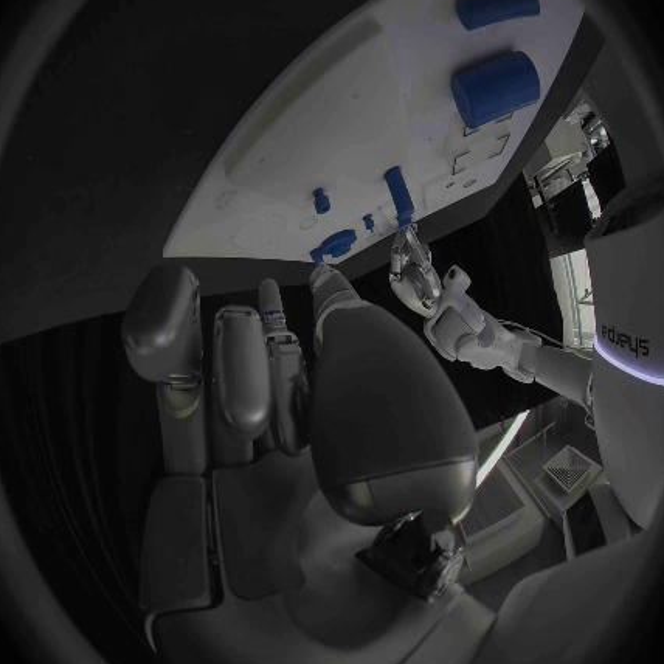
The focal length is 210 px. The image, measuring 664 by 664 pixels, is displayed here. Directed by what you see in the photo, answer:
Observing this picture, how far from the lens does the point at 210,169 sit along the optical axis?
0.349ft

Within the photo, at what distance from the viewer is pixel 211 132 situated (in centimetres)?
8.7

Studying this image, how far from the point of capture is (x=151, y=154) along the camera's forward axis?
7.4 centimetres

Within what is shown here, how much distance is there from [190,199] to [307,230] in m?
0.16

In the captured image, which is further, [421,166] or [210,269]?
[210,269]

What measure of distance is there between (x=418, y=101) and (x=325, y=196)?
9.6 cm

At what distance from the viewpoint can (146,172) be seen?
0.08m

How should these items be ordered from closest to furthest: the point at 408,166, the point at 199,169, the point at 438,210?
the point at 199,169 < the point at 408,166 < the point at 438,210

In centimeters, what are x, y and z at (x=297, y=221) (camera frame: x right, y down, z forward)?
(-4.0, -10.3, 22.5)

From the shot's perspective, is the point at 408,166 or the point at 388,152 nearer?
the point at 388,152

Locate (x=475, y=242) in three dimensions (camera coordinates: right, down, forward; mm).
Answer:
(1110, -533, 1331)

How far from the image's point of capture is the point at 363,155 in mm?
135

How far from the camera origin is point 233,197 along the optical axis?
140 mm

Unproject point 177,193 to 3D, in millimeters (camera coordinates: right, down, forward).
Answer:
(-111, -80, 111)

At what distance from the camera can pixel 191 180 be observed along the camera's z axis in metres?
0.11

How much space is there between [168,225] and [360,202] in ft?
0.62

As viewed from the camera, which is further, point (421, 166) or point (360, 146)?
point (421, 166)

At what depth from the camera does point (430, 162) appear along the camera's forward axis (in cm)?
19.3

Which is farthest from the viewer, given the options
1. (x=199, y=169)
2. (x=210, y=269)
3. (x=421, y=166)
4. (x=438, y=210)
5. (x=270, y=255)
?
(x=438, y=210)

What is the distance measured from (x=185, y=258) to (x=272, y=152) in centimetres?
15.4

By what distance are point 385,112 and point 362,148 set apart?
3.0 centimetres

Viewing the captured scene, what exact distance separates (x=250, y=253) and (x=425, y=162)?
23.1cm

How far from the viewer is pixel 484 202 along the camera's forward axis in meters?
0.42
